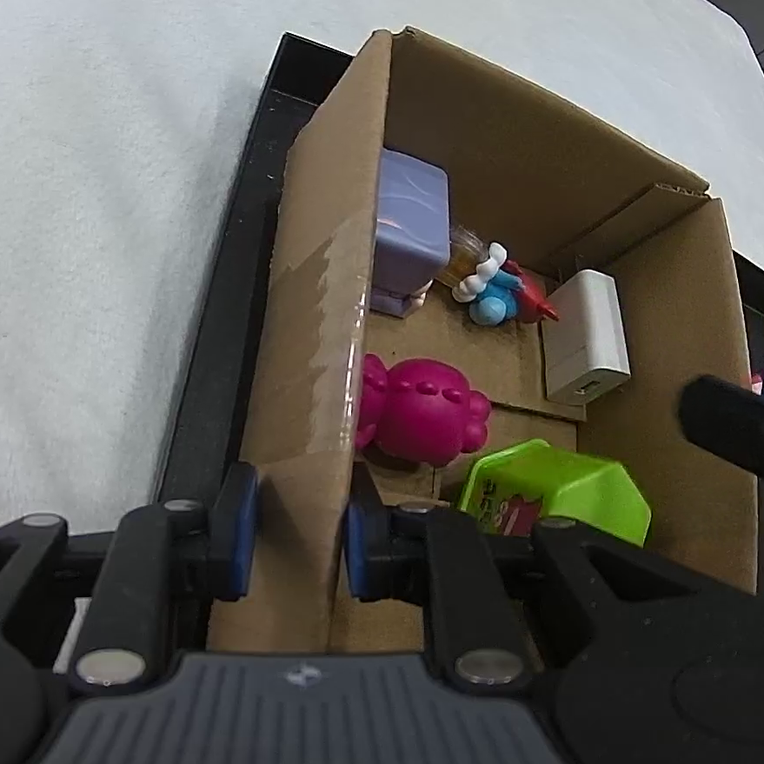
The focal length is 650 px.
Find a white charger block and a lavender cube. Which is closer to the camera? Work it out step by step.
White charger block: pixel (587, 339), depth ≈ 24.5 cm
Lavender cube: pixel (410, 222), depth ≈ 21.6 cm
Depths: 21.6 < 24.5
Closer: lavender cube
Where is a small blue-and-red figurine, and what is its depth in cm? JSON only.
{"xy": [500, 295], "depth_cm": 24.9}
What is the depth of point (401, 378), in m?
0.212
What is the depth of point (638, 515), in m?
0.188
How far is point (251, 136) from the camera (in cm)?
25.1
